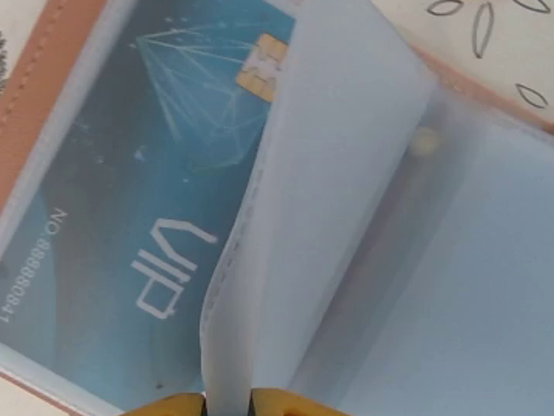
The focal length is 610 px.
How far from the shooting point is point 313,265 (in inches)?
4.87

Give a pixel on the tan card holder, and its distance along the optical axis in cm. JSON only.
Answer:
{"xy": [6, 124], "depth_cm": 12.6}

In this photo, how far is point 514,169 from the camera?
0.408ft

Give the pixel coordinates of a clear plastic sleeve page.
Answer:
(331, 139)

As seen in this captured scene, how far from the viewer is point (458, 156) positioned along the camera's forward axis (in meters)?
0.123

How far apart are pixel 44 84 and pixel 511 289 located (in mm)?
106

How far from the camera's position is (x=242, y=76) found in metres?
0.119

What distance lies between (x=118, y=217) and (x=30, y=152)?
24 mm

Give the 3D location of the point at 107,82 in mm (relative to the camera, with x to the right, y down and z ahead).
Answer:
(-35, -26, 124)

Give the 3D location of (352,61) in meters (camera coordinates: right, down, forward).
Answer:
(0.014, -0.028, 0.119)

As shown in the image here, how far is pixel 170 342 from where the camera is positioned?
0.126m

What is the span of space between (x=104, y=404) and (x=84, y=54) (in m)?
0.075

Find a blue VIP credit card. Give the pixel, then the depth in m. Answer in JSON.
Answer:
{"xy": [146, 201], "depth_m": 0.124}

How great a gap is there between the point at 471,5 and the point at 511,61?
0.014 meters

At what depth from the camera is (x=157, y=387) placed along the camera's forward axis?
127 mm

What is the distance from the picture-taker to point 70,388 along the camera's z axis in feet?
0.429

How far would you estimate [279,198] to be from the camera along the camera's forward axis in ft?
0.388
